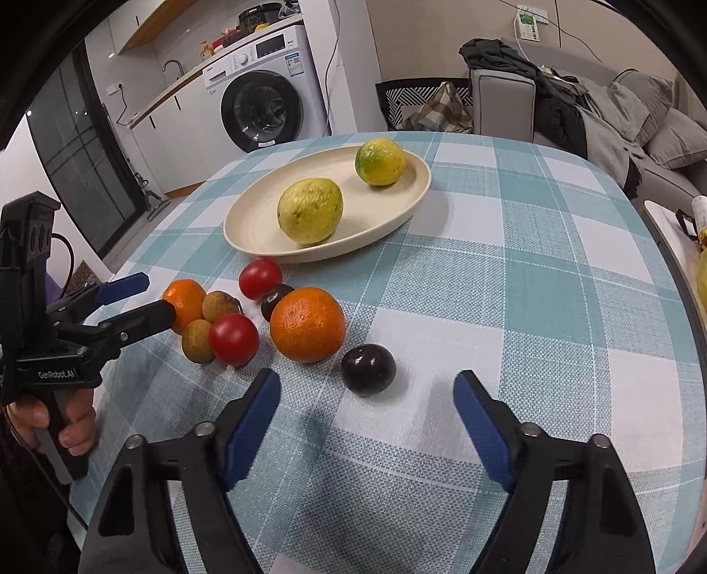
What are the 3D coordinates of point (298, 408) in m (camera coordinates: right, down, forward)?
(-0.036, 0.055, 0.135)

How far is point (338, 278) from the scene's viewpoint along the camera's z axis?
189 millimetres

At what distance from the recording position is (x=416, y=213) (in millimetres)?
221

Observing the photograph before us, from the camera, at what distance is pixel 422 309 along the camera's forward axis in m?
0.161

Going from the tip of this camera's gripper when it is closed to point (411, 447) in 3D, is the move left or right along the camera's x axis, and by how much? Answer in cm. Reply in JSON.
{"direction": "right", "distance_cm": 2.0}

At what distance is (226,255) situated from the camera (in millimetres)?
237

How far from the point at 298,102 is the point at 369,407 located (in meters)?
1.234

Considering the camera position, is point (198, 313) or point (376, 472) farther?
point (198, 313)

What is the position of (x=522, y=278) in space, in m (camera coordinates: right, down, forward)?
(0.105, -0.019, 0.161)

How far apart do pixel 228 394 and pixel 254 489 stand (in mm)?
61

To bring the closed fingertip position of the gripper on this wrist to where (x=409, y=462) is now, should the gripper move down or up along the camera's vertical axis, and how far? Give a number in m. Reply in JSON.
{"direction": "down", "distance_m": 0.036}

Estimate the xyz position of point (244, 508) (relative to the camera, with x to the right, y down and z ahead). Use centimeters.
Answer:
(-6.4, 10.6, 10.1)

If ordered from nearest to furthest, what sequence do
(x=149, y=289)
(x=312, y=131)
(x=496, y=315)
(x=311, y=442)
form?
(x=311, y=442) → (x=496, y=315) → (x=149, y=289) → (x=312, y=131)

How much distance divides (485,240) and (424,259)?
0.053 metres

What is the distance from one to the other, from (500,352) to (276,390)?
0.114 m

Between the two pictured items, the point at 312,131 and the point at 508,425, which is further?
the point at 312,131

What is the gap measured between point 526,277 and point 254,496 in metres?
0.210

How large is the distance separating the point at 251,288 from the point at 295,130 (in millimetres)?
1161

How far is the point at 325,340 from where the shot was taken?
0.130 metres

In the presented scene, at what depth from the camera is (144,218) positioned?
1.675m

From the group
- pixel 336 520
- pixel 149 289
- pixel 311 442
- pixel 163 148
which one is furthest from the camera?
pixel 163 148

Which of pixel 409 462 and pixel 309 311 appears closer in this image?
pixel 409 462

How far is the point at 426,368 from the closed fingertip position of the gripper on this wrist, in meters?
0.031

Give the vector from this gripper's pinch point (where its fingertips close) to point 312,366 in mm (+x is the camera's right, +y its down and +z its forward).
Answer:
(-32, -2, 20)

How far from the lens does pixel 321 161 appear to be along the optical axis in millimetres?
292

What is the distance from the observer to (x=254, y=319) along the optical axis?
17.9 cm

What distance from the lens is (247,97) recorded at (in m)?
0.970
